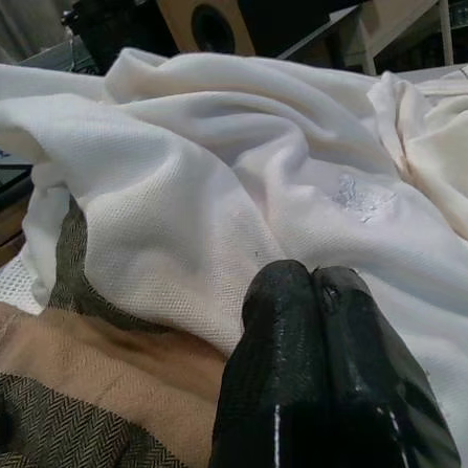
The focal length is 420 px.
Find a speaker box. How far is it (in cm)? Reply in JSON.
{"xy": [228, 26], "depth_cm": 76.9}
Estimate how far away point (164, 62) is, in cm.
13.6
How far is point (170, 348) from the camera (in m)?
0.099
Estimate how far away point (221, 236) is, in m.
0.109
